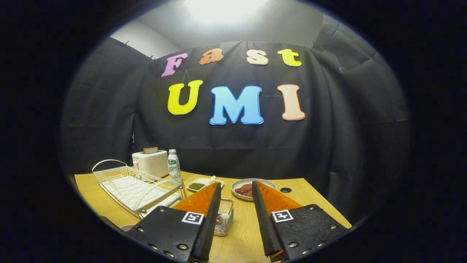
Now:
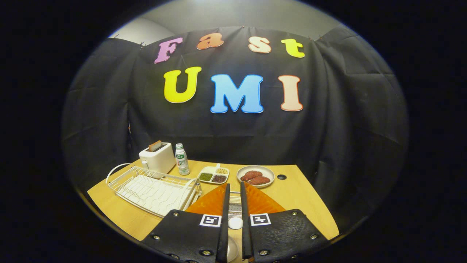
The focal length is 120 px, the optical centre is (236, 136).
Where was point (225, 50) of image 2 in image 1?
[225, 64]
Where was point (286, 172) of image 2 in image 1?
[291, 185]
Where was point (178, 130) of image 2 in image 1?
[178, 142]
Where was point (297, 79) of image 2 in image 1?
[297, 87]
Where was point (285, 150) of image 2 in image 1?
[290, 163]
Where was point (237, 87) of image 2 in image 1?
[236, 98]
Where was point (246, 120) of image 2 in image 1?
[246, 132]
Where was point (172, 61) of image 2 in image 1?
[177, 75]
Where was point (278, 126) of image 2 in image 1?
[281, 137]
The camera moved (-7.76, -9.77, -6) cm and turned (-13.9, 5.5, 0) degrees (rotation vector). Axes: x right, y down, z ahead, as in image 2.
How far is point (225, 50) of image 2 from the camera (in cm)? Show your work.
Match in image 1: (225, 64)
Lens distortion: too large to triangulate
Depth by eye ≈ 68.2 cm
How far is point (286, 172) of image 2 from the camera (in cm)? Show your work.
Match in image 1: (291, 185)
Lens distortion: too large to triangulate
Depth by eye ≈ 68.2 cm
